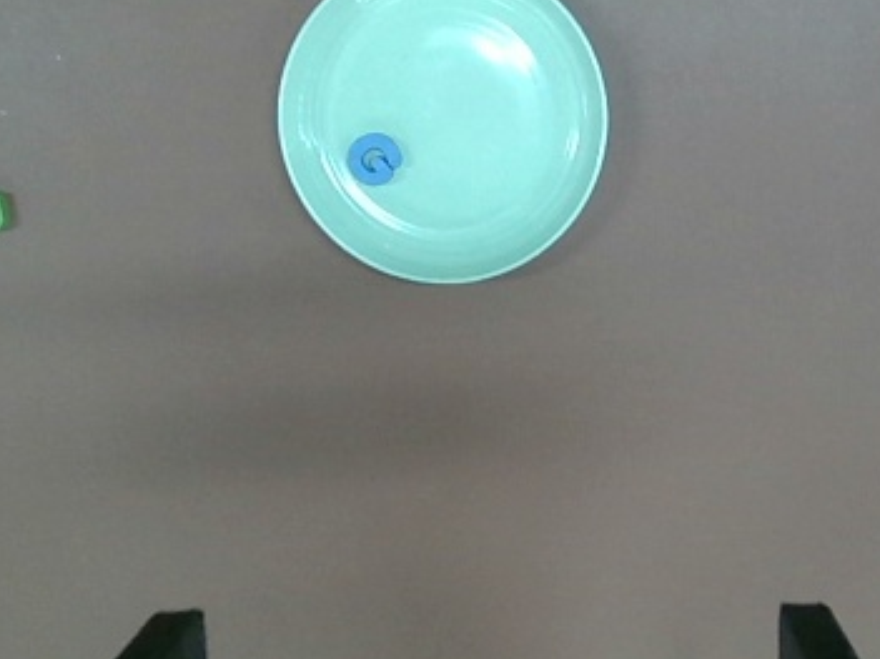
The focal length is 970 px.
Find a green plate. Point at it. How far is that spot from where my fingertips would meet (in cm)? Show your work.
Where the fingertips would meet: at (493, 622), depth ≈ 16.4 cm
Green plate: at (442, 101), depth ≈ 60.0 cm
Forward = object depth − fingertip depth = 60.0 − 16.4 = 43.6 cm
Right of the fingertips ≈ -6.0 cm
Down from the fingertips ≈ -16.4 cm
Distance = √(forward² + right² + down²) = √(43.6² + (-6.0)² + (-16.4)²) = 47.0 cm
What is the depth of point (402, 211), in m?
0.610
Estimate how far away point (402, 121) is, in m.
0.602
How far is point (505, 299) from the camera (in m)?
0.625
